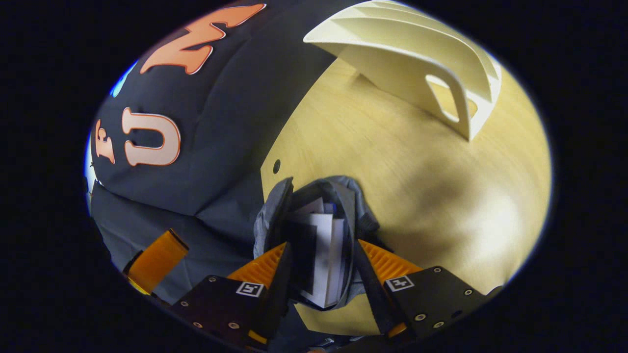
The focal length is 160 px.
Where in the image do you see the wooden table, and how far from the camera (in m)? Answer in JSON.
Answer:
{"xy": [417, 162], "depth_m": 0.178}

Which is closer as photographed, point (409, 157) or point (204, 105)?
point (409, 157)

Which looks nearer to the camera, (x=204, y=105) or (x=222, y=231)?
(x=204, y=105)

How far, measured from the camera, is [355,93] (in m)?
0.295

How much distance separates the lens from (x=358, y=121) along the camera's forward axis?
282mm

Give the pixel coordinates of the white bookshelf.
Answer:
(417, 59)

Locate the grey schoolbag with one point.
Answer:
(343, 195)

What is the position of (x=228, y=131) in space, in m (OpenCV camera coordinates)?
(-0.313, -0.202, 0.477)

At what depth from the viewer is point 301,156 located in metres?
0.440

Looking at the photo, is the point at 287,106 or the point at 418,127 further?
the point at 287,106

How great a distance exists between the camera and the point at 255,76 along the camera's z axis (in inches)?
14.00

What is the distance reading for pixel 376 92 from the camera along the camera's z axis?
9.76 inches

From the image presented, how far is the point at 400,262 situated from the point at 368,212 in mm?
130

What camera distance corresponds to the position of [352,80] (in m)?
0.311

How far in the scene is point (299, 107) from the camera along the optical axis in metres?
0.511

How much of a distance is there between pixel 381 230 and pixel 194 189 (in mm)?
793

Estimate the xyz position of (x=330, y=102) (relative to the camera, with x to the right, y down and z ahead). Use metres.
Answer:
(0.041, -0.237, 0.370)

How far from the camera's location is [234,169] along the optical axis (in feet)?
2.119

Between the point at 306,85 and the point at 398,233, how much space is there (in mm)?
566

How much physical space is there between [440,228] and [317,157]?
0.314m
